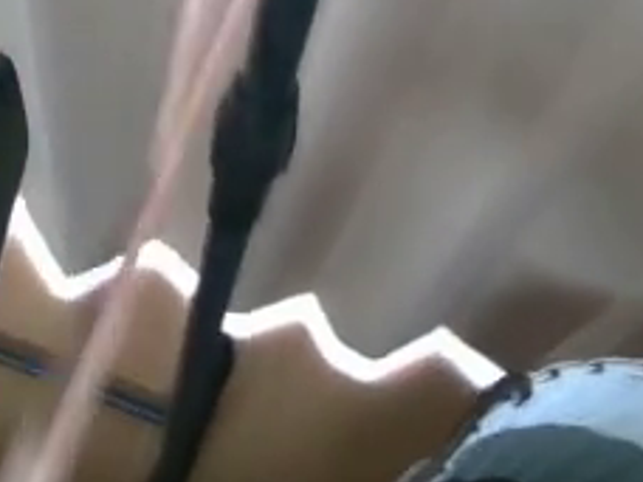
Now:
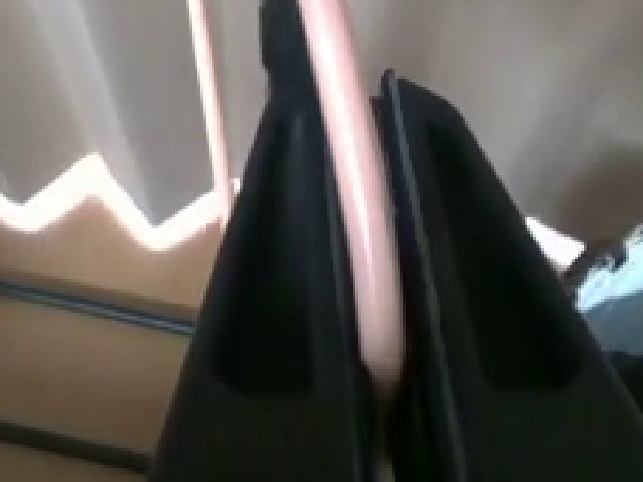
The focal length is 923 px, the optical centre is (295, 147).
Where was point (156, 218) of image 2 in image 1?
[71, 267]
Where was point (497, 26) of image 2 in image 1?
[442, 143]
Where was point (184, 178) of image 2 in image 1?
[109, 235]
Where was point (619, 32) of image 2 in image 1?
[558, 168]
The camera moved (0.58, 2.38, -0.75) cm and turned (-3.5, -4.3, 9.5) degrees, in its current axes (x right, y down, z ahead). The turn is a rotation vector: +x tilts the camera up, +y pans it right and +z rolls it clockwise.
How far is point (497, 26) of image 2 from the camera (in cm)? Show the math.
In image 1: (442, 143)
Lens distortion: small
Without the rotation = (442, 143) rotated by (3.5, 4.3, -9.5) degrees = (507, 56)
Shift in y = 56 - 26 = 30 px
Pixels from centre = 56 - 147 = -91 px
Depth = (focal length * move down - pixels from centre * move ahead) / shift = (923 * 2.38 - (-91) * (-0.75)) / 30 = (2196.74 - 68.25) / 30 = 2128.49 / 30 = 70.9 cm
